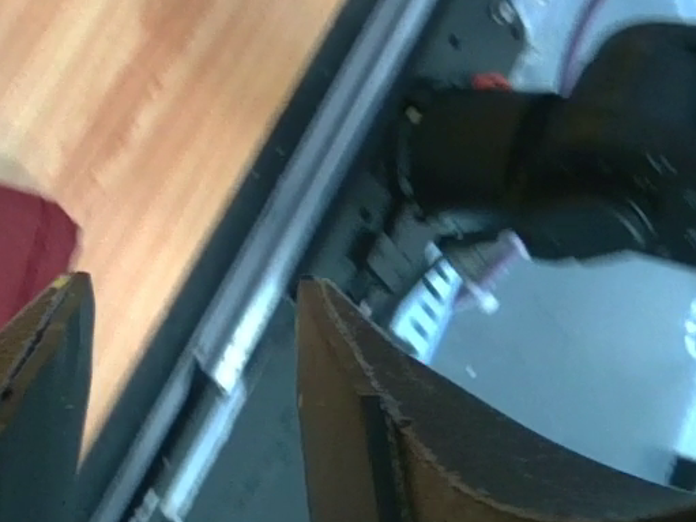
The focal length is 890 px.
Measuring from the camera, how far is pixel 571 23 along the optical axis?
0.53 m

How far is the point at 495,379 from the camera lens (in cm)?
53.4

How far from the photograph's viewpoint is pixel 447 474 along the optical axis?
0.08 m

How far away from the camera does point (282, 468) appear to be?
0.40 metres

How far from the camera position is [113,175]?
0.30m

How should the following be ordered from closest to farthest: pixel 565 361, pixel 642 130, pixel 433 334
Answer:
pixel 642 130 → pixel 433 334 → pixel 565 361

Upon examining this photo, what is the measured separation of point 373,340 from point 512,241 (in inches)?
15.88

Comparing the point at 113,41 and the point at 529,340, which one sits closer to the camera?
the point at 113,41

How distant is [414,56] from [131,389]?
202 mm

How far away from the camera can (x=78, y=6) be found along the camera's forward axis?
0.918ft

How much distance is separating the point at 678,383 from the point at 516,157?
1.511ft

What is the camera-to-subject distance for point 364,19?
15.61 inches

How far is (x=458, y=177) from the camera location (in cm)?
39.8

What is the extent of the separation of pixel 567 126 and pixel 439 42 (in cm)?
10.4

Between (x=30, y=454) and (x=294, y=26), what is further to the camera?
(x=294, y=26)

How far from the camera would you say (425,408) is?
96 mm

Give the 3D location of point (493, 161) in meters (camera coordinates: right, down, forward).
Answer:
(0.059, -0.042, 0.384)

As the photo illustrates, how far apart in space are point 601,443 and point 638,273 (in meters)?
0.12

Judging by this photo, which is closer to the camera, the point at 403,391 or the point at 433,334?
the point at 403,391

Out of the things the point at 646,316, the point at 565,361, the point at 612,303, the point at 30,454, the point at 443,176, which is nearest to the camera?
the point at 30,454

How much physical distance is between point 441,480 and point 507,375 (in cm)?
48.0

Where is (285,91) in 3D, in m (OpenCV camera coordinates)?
(-0.027, -0.070, 0.365)

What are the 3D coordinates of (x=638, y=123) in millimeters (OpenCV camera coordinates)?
(99, -49, 325)
